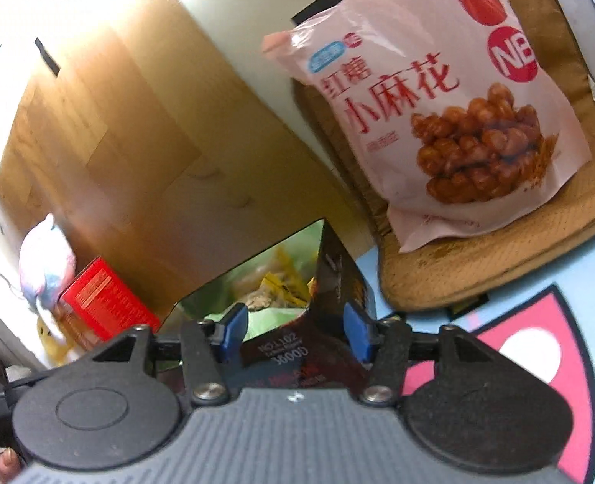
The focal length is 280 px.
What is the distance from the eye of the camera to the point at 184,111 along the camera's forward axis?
26.7cm

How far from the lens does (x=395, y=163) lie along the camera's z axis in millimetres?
211

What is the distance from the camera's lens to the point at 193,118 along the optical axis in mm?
271

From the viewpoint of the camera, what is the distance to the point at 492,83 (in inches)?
5.46

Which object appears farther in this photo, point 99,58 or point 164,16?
point 99,58

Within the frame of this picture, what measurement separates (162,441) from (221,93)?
0.946 feet

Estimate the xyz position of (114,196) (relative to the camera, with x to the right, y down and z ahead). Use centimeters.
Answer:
(-26.3, -6.6, 34.8)

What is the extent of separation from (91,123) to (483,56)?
44.2 cm

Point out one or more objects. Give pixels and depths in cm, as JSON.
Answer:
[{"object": "tan cushion", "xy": [492, 259], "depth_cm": 16.6}, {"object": "large pink snack bag", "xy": [434, 122], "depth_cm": 17.3}]

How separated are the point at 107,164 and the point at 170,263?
176mm

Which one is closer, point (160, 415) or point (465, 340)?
point (160, 415)

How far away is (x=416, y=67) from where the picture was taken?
0.533 ft

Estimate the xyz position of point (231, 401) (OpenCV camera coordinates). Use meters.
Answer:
(-0.014, 0.034, 0.054)

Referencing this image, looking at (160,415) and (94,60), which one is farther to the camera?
(94,60)

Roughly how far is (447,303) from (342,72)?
186 millimetres

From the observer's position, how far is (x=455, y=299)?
16.8 cm

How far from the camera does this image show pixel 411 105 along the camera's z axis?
17.6 cm

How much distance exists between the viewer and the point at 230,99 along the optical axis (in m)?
0.256
